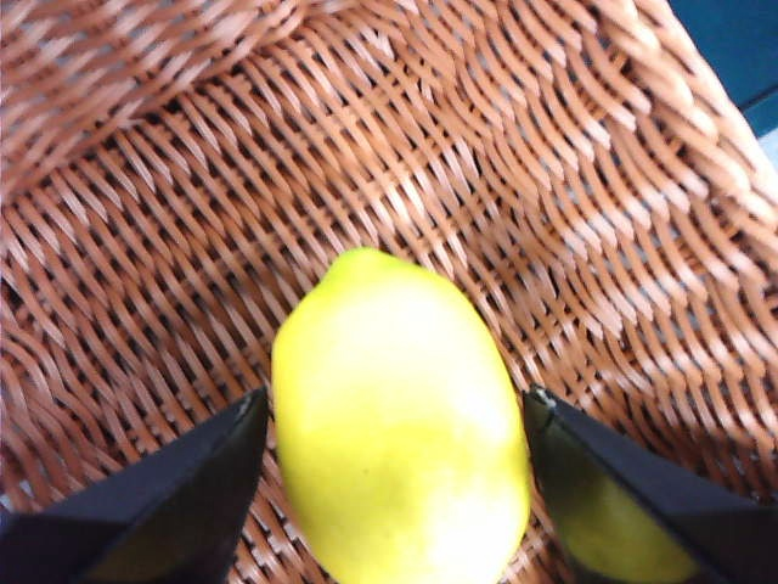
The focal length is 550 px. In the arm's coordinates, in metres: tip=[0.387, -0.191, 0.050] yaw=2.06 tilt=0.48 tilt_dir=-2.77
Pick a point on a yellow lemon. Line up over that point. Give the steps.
Yellow lemon: pixel (396, 476)
Spot straight below the gripper: (397, 404)
Offset right in the image ≈ -0.001 m
Offset up in the image ≈ -0.013 m
Image right, in the arm's axes = (cos(yaw), sin(yaw)) = (cos(2.06), sin(2.06)) = (-0.470, 0.883)
Image up, in the arm's axes = (-sin(yaw), cos(yaw)) = (-0.883, -0.470)
Move = offset right × image right + offset up × image up = -0.001 × (-0.470, 0.883) + (-0.013) × (-0.883, -0.470) = (0.012, 0.005) m
Target = tip + move = (0.387, -0.191) + (0.012, 0.005) = (0.399, -0.186) m
Length of the move = √(0.012² + 0.005²) = 0.013 m
Lined up to begin with (within 0.02 m)? 0.013 < 0.02, so yes
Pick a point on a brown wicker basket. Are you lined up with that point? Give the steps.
Brown wicker basket: pixel (547, 183)
Spot straight below the gripper: (397, 404)
Offset right in the image ≈ 0.042 m
Offset up in the image ≈ 0.058 m
Image right, in the arm's axes = (cos(yaw), sin(yaw)) = (cos(2.06), sin(2.06)) = (-0.470, 0.883)
Image up, in the arm's axes = (-sin(yaw), cos(yaw)) = (-0.883, -0.470)
Move = offset right × image right + offset up × image up = 0.042 × (-0.470, 0.883) + 0.058 × (-0.883, -0.470) = (-0.071, 0.010) m
Target = tip + move = (0.387, -0.191) + (-0.071, 0.010) = (0.316, -0.181) m
Length of the move = √((-0.071)² + 0.010²) = 0.072 m
Lined up (within 0.02 m)? 0.072 ≥ 0.02, so no
